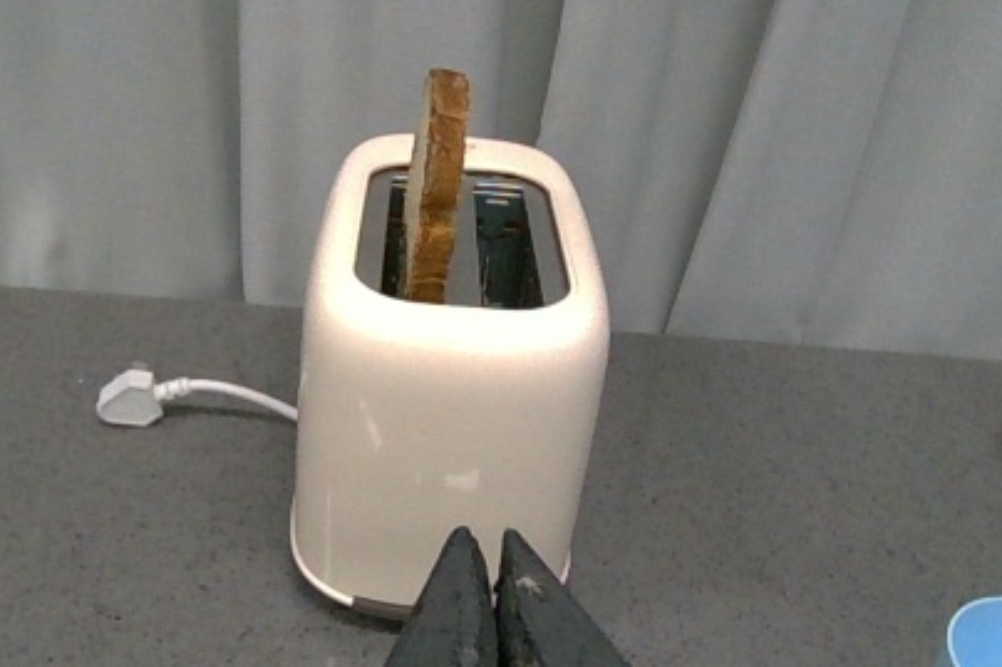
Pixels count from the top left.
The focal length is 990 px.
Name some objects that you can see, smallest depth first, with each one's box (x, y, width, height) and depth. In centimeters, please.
1. bread slice: [404, 69, 67, 234], 38.1 cm
2. white toaster: [290, 134, 320, 483], 39.9 cm
3. white power plug: [97, 364, 201, 62], 58.9 cm

